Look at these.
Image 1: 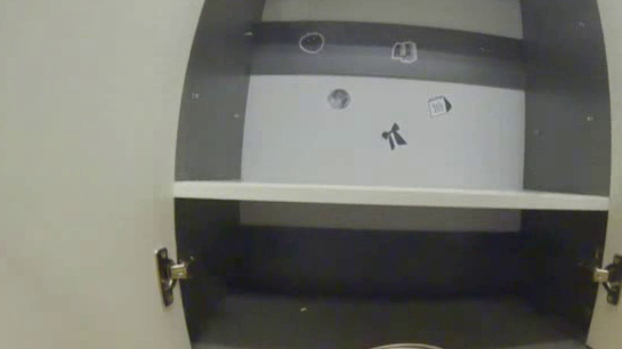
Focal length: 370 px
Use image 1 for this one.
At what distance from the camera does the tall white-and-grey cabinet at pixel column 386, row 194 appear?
Around 30.8 centimetres.
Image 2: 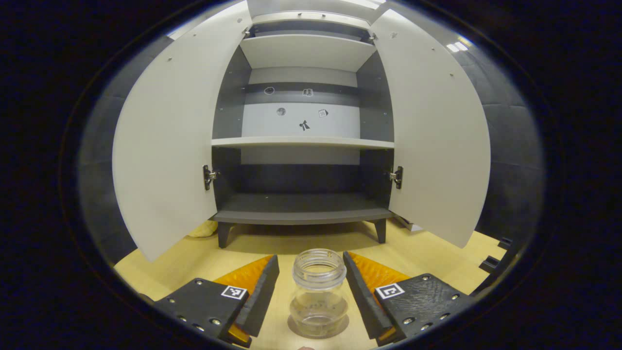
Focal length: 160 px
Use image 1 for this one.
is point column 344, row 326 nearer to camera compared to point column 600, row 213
no
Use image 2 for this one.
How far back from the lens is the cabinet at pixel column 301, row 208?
Close to 43.5 centimetres.
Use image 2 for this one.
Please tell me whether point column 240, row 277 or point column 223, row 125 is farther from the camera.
It would be point column 223, row 125.
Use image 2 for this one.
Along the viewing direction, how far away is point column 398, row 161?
The depth is 36.8 centimetres.
